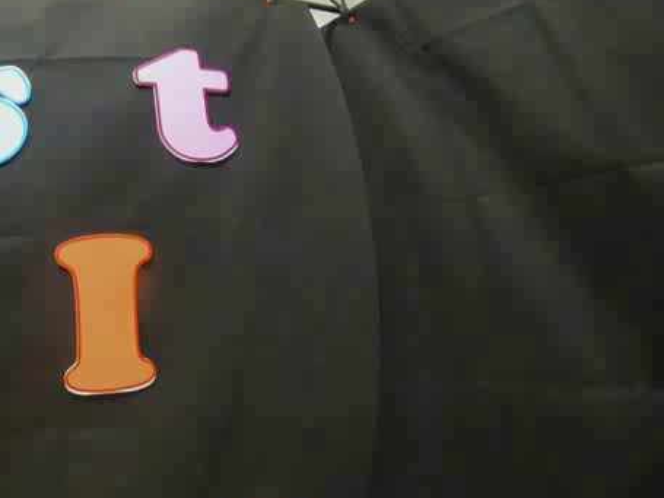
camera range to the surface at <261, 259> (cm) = 88.8
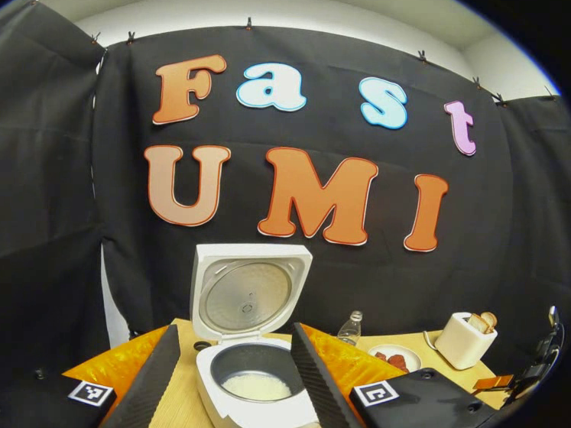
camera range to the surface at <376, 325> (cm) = 81.9
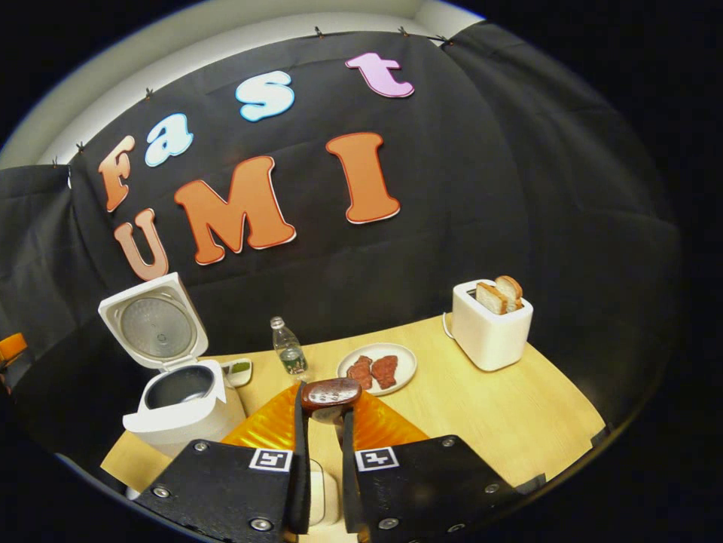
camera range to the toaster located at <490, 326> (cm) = 42.6
